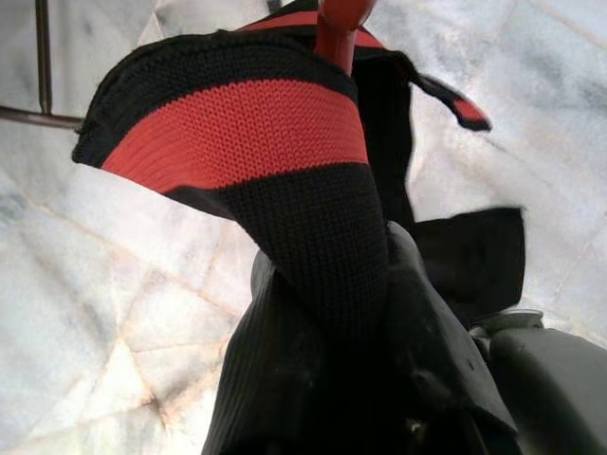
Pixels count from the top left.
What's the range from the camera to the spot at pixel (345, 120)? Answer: roughly 62 mm
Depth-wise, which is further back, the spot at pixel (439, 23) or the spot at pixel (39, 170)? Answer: the spot at pixel (39, 170)
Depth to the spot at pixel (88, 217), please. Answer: roughly 752 mm
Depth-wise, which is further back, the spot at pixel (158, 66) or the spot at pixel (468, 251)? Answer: the spot at pixel (468, 251)
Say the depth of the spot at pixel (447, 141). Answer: roughly 624 mm
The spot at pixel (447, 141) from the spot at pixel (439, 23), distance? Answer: roughly 199 mm
